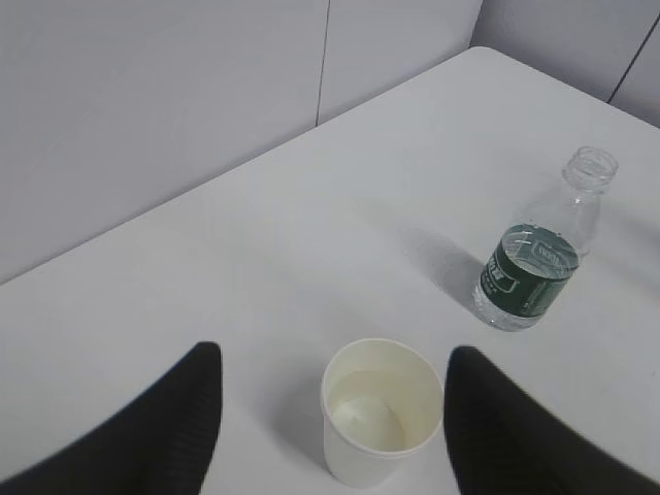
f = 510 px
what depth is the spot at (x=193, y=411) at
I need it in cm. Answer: Around 9.7 centimetres.
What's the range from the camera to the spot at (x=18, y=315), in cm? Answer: Around 40.5 centimetres.
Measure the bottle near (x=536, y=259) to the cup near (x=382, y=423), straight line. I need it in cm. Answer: Around 17.5 centimetres.
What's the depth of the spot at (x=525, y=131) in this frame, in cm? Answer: Around 69.2 centimetres.
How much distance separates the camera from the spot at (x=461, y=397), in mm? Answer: Around 107 millimetres.
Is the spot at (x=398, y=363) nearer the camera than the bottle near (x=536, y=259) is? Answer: Yes.
